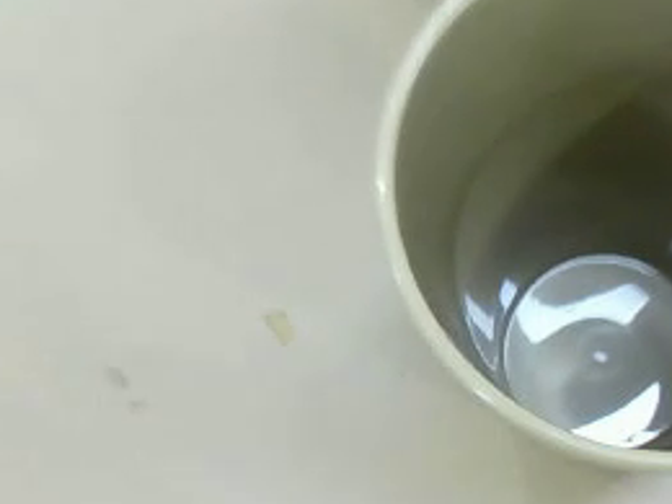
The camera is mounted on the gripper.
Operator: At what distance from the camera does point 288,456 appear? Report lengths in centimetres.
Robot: I'd estimate 29.3cm.
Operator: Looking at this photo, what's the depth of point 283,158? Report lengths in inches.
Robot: 12.6in or so.
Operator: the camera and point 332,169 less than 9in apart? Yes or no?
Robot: no
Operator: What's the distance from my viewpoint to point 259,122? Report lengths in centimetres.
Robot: It's roughly 32.4cm from the lens.
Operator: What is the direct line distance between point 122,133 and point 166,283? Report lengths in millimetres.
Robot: Looks like 60mm.
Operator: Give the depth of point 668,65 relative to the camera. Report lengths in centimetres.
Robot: It's 17.3cm away.
